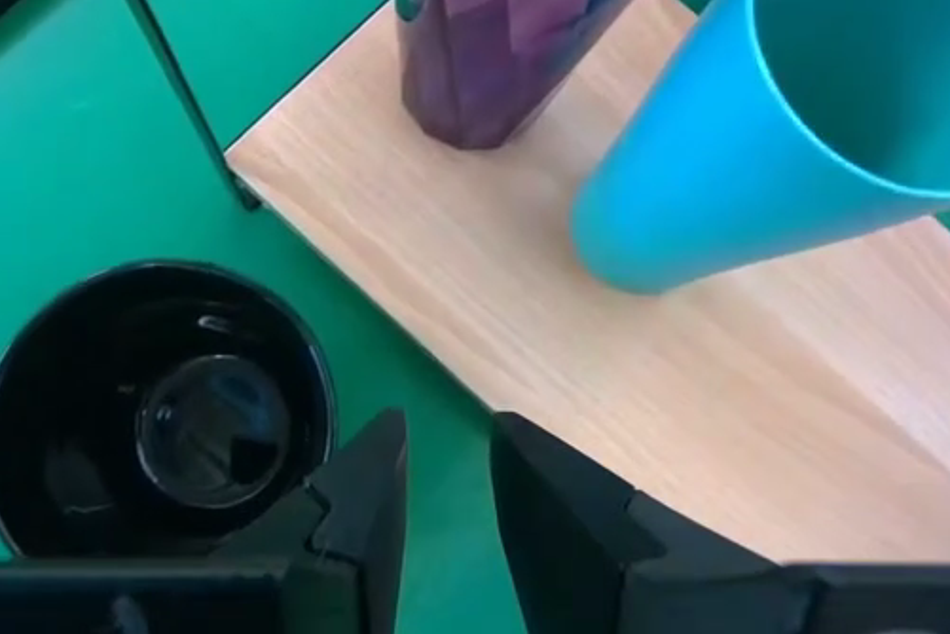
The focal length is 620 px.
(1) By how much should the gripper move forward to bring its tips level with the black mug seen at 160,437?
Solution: Around 13.8 cm.
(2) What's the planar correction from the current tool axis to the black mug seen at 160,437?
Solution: 11.3 cm left / 8.0 cm down.
